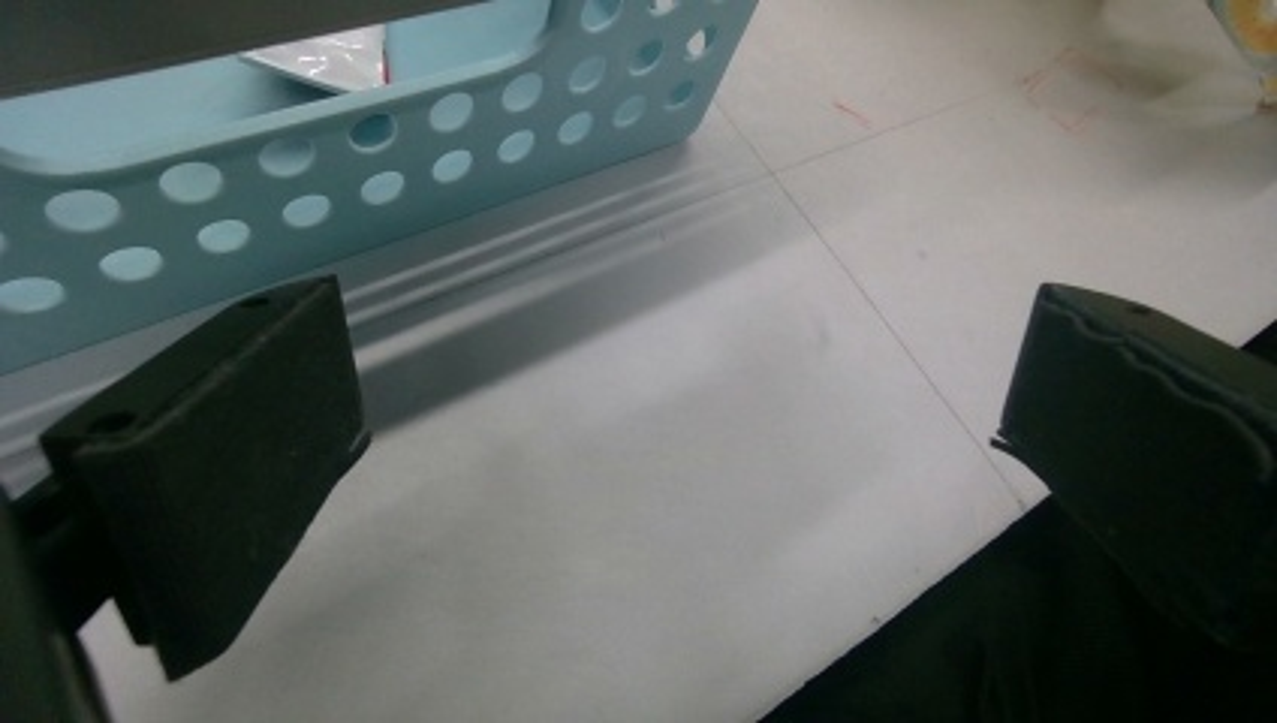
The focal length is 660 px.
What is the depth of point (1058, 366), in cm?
7.7
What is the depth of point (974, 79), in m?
0.23
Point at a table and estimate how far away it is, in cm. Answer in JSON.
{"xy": [633, 498], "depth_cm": 13.8}
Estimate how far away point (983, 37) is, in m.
0.24
